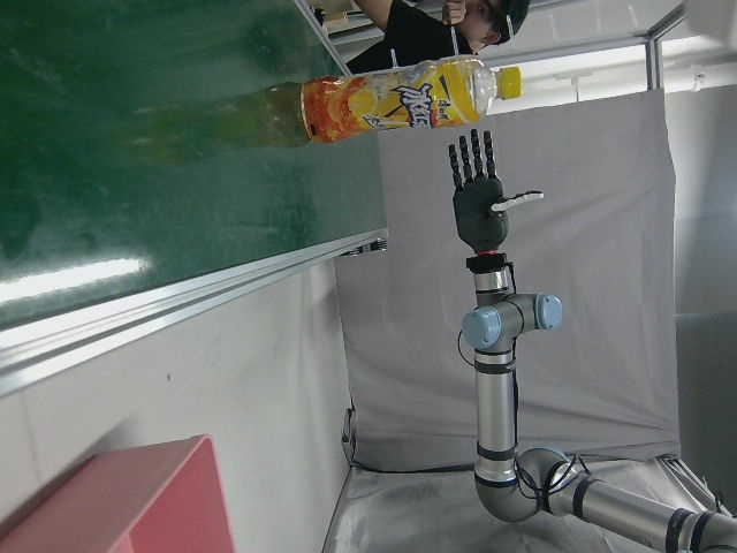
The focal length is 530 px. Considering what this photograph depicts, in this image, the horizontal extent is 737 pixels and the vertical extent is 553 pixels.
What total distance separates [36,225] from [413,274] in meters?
1.366

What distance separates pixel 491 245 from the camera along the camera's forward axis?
1156mm

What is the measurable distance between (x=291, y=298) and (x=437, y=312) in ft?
1.781

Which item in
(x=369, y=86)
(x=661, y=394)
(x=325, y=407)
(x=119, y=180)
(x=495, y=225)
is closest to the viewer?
(x=119, y=180)

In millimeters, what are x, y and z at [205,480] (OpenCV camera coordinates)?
(-153, 191, 493)

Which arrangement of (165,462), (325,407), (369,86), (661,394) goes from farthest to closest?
(661,394), (325,407), (369,86), (165,462)

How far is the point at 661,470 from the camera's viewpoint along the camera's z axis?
4.705ft

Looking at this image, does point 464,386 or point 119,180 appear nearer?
point 119,180

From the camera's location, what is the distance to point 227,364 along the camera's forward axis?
2.535ft

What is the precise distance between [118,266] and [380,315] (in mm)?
1356

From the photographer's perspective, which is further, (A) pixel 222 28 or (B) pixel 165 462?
(B) pixel 165 462

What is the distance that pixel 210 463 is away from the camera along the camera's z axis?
0.491 meters

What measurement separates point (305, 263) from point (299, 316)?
2.234ft

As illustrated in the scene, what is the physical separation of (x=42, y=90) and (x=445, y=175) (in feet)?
4.401

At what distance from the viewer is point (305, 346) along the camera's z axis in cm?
118.7

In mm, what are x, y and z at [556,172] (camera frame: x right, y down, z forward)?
(500, -278, 1429)

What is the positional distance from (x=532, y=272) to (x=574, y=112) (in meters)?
0.437

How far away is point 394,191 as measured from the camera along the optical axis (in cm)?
148.0

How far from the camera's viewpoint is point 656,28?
129.9 cm

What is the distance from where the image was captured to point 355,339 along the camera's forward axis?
5.183 feet

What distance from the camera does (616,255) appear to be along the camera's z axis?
1.440m

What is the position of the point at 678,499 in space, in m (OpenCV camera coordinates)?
(0.755, 0.548, 1.297)

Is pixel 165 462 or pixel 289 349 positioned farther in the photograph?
pixel 289 349
